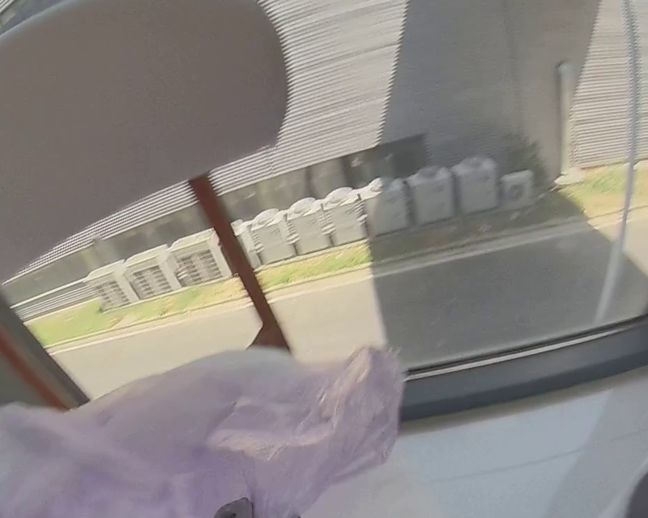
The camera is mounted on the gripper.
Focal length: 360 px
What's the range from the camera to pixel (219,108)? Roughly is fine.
9 inches.
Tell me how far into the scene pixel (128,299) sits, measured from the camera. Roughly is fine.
26 inches.
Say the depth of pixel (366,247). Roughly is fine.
25 inches.
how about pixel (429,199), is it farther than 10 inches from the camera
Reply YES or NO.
YES.
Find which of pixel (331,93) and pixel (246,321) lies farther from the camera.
Pixel (246,321).
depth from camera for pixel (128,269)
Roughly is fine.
25 inches.
